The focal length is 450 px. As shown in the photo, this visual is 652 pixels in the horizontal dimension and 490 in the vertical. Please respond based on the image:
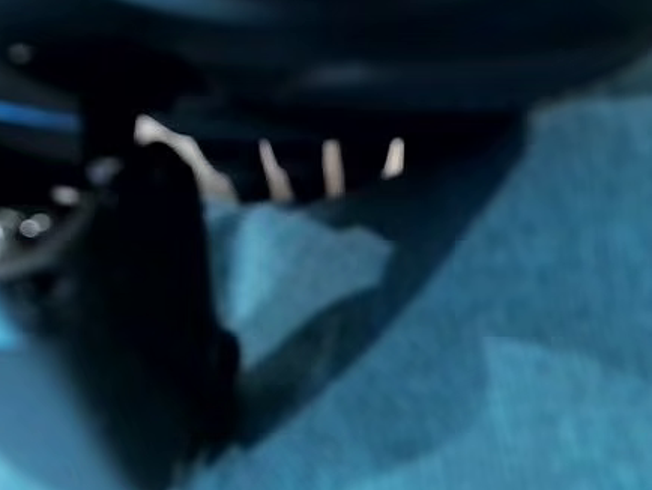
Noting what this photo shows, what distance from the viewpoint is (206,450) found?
119mm

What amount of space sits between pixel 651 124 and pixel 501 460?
0.292ft

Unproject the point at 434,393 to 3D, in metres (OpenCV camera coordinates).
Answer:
(0.024, 0.033, 0.101)

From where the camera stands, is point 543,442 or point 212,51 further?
point 543,442

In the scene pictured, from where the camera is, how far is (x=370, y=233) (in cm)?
12.6

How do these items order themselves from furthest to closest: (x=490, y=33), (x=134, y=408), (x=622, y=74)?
(x=622, y=74) > (x=134, y=408) > (x=490, y=33)

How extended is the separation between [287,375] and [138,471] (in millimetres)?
41

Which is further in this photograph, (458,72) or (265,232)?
(265,232)

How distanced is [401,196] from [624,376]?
2.89 inches

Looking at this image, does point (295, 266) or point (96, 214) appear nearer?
point (96, 214)

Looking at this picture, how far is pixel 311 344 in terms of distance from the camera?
4.66 inches

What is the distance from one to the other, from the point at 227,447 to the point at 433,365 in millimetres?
57

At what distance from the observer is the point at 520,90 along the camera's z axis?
0.06m

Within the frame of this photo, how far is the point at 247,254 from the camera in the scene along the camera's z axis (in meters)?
0.13

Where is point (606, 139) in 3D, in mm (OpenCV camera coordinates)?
(70, -27, 108)

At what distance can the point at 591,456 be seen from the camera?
76mm

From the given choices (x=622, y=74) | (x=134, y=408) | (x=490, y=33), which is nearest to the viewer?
(x=490, y=33)

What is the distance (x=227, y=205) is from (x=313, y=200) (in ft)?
0.09

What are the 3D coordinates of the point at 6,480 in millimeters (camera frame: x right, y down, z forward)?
(-87, 65, 133)

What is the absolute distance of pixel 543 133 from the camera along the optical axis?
4.41 inches

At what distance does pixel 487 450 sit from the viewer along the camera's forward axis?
89 millimetres

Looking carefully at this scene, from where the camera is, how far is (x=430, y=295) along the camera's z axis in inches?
4.55

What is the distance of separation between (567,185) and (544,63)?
0.06 m
